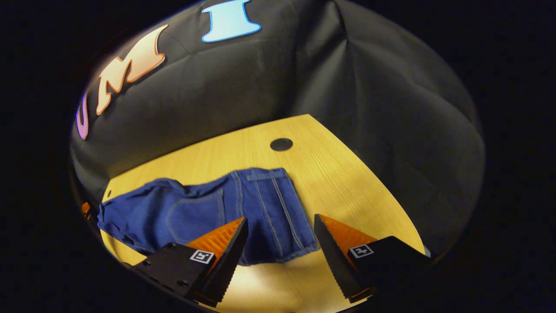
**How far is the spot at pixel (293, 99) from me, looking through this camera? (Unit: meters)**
0.472

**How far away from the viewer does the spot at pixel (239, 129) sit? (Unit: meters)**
0.482

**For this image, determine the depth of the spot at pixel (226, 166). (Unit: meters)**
0.328

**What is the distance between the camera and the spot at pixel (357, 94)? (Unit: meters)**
0.469

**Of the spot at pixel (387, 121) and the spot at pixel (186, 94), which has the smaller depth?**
spot at pixel (186, 94)

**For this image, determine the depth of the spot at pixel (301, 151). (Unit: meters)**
0.332

